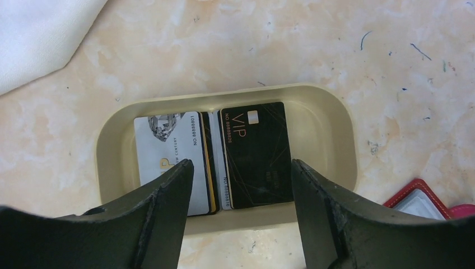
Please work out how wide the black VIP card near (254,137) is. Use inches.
2.1 in
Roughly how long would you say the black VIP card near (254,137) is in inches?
3.3 in
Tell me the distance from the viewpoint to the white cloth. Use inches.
7.5 in
